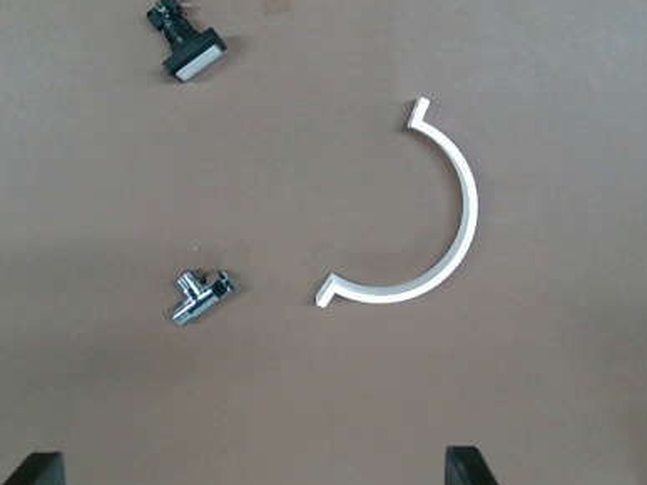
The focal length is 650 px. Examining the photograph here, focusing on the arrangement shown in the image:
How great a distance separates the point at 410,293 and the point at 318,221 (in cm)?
9.9

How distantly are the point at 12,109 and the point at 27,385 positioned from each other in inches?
9.70

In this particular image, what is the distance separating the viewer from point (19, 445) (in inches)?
23.15

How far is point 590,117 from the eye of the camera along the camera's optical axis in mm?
550

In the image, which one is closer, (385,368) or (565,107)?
(565,107)

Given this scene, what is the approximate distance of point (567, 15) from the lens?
0.54 metres

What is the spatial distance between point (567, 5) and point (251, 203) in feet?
1.02

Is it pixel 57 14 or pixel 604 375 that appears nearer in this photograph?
pixel 57 14

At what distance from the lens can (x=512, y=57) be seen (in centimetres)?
54.0

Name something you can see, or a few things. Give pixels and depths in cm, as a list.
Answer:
- silver fitting (196, 296): 55.1 cm

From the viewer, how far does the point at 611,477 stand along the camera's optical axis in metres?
0.60

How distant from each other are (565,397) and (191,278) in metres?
0.35

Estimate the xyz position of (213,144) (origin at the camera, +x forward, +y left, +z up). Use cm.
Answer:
(54.7, 9.4, 8.3)

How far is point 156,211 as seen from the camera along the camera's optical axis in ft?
1.82

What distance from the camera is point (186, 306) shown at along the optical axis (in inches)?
21.74

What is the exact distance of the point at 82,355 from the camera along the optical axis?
1.887ft

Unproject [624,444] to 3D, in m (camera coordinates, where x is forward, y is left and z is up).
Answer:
(0.600, -0.272, -0.182)
